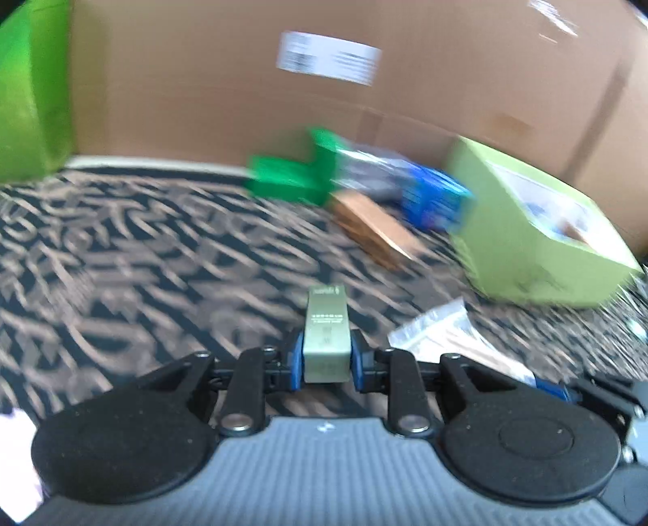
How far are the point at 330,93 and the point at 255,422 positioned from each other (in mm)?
280

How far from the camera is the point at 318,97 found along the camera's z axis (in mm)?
259

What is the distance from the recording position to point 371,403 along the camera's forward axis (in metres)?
0.160

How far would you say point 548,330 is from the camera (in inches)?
9.60

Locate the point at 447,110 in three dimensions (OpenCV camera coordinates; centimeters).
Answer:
(13.0, -16.2, 27.4)

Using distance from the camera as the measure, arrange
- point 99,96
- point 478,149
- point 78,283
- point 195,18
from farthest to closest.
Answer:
point 478,149
point 99,96
point 195,18
point 78,283

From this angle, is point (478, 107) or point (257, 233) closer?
point (257, 233)

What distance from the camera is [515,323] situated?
9.37 inches

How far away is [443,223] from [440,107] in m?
0.124

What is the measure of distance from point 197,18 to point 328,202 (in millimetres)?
220

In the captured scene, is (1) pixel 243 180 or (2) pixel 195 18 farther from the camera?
(1) pixel 243 180

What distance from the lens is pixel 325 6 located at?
0.629 ft

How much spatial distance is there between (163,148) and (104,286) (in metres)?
0.183

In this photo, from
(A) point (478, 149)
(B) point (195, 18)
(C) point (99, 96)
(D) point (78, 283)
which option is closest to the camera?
(D) point (78, 283)

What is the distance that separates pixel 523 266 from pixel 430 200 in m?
0.110

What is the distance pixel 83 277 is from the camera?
16.0cm

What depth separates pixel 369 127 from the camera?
0.287 metres

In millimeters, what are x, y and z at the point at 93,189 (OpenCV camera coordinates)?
(-222, -70, 220)

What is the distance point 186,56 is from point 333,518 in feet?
1.045

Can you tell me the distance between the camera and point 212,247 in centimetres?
21.3

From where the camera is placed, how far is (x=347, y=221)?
259 millimetres

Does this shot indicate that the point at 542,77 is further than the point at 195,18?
Yes

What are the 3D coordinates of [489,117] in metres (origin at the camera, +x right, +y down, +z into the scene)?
(0.187, -0.164, 0.279)
